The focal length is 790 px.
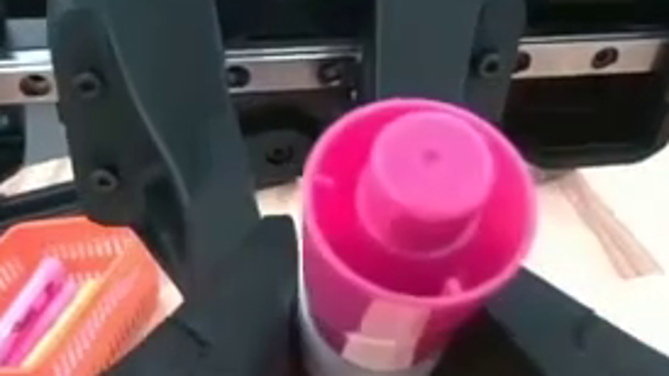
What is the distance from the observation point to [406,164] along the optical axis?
6.2 cm

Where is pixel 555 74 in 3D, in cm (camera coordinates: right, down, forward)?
(5.2, -2.7, 19.0)

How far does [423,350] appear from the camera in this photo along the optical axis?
0.077m

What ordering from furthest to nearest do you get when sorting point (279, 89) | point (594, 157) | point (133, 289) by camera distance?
point (133, 289) > point (594, 157) > point (279, 89)

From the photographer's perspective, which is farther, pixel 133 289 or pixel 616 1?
pixel 133 289

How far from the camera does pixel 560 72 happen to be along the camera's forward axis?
17.3 cm

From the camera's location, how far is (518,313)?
0.078 meters

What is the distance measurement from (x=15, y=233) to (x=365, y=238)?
1.668ft

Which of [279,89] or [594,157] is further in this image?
[594,157]

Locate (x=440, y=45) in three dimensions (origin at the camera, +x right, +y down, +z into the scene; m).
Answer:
(0.019, -0.026, 0.141)

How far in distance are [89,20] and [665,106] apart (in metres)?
0.128

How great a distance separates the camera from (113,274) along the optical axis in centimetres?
46.3

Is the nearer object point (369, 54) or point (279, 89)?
point (369, 54)

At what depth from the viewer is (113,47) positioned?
131mm

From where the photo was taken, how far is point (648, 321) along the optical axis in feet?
1.296

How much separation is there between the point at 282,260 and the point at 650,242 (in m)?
0.401

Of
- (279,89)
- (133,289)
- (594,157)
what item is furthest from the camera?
(133,289)

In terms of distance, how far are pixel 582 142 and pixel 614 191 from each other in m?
0.333

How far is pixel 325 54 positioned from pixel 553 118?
0.209 feet

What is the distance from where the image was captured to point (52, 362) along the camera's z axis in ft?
1.316

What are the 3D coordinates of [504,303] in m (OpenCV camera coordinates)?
(0.017, 0.011, 0.080)

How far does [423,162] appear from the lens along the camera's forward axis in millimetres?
62
